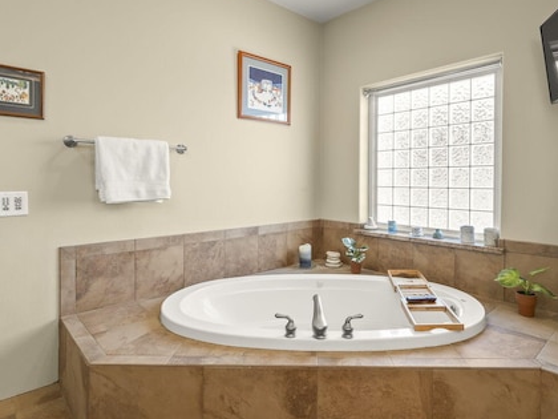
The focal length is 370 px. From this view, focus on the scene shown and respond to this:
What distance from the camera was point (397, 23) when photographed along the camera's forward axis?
8.64 ft

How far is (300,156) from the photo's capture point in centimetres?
316

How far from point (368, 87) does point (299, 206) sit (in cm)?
113

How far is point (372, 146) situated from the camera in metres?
3.01

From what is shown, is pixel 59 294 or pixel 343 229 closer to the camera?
pixel 59 294

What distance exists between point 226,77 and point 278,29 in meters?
0.68

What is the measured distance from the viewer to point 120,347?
1692 millimetres

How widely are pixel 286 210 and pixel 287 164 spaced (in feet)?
1.27

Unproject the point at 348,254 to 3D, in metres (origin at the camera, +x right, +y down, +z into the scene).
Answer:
(0.54, 0.34, 2.79)

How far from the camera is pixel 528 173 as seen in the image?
6.66 feet

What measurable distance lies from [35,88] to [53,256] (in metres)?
0.85

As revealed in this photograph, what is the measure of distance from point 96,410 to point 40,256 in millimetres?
866

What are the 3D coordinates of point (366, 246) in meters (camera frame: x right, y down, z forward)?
(0.69, 0.29, 2.85)

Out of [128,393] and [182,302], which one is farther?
[182,302]

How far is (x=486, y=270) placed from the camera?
7.25 feet

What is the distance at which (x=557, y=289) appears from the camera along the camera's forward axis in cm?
192

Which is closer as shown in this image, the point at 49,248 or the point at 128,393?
the point at 128,393

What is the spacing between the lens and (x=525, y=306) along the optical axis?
1.90m

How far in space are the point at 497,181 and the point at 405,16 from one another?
135 centimetres

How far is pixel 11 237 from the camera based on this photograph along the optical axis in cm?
191

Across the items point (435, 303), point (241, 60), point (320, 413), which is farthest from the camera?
point (241, 60)

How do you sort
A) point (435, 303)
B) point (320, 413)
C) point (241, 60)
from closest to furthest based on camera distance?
point (320, 413) → point (435, 303) → point (241, 60)

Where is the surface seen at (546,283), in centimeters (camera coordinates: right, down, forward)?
(151, 42, 197)
